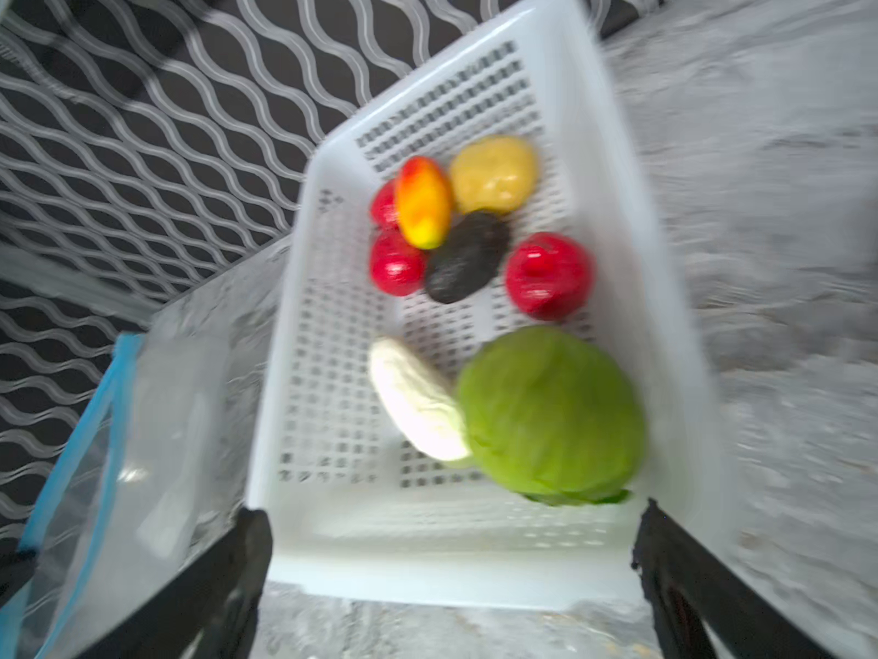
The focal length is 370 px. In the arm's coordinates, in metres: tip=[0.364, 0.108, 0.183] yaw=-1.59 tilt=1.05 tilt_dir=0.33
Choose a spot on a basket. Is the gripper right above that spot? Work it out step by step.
Basket: at (483, 559)
Going straight down, the gripper lands at: (552, 527)
Gap right in the picture ≈ -0.026 m
Gap up in the picture ≈ -0.010 m
Picture right, in the arm's axes = (cos(yaw), sin(yaw)) = (cos(-1.59), sin(-1.59)) = (-0.019, -1.000)
Picture up, in the arm's axes = (-sin(yaw), cos(yaw)) = (1.000, -0.019)
Move = gap right × picture right + gap up × picture up = -0.026 × (-0.019, -1.000) + (-0.010) × (1.000, -0.019) = (-0.010, 0.026) m
New position = tip + move = (0.364, 0.108) + (-0.010, 0.026) = (0.354, 0.134) m
Distance to move = √((-0.010)² + 0.026²) = 0.028 m
Lined up (within 0.02 m)? 0.028 ≥ 0.02, so no
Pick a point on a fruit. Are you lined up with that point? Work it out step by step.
Fruit: at (549, 275)
Going straight down, the gripper lands at: (552, 527)
Gap right in the picture ≈ 0.006 m
Gap up in the picture ≈ 0.135 m
Picture right, in the arm's axes = (cos(yaw), sin(yaw)) = (cos(-1.59), sin(-1.59)) = (-0.019, -1.000)
Picture up, in the arm's axes = (-sin(yaw), cos(yaw)) = (1.000, -0.019)
Move = gap right × picture right + gap up × picture up = 0.006 × (-0.019, -1.000) + 0.135 × (1.000, -0.019) = (0.135, -0.009) m
New position = tip + move = (0.364, 0.108) + (0.135, -0.009) = (0.499, 0.099) m
Distance to move = √(0.135² + (-0.009)²) = 0.135 m
Lined up (within 0.02 m)? 0.135 ≥ 0.02, so no
